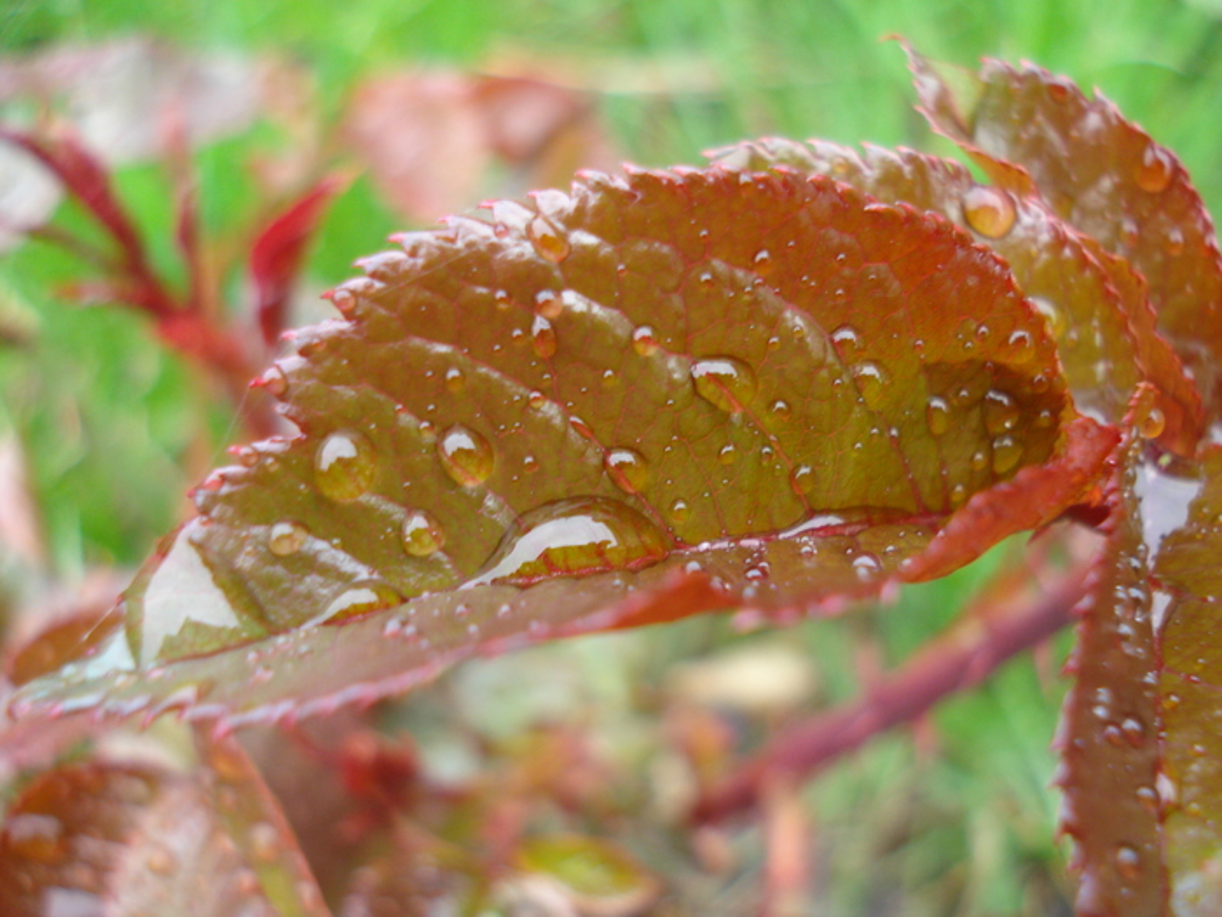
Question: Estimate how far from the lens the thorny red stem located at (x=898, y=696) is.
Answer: 7.3 cm

